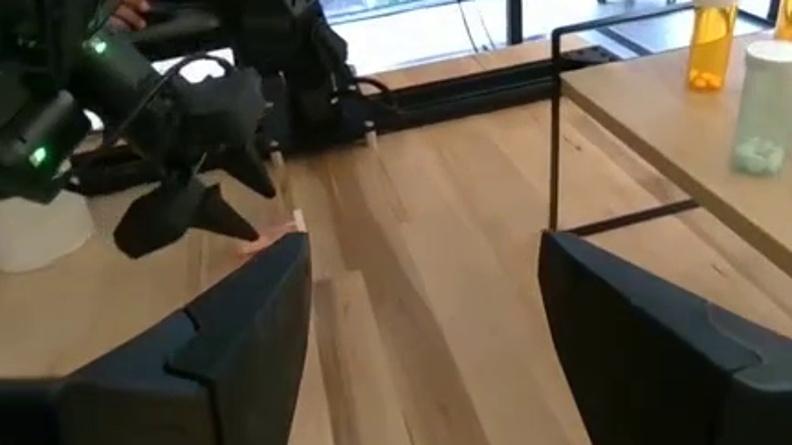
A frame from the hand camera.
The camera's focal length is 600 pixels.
Input: The bottle at column 715, row 2 is to the right of the end effector, true?
[1] Yes
[2] No
Output: [1] Yes
Input: By how much should the gripper move forward to bring its tips level with the bottle at column 715, row 2?
[1] 1140 millimeters
[2] 259 millimeters
[3] 544 millimeters
Output: [2] 259 millimeters
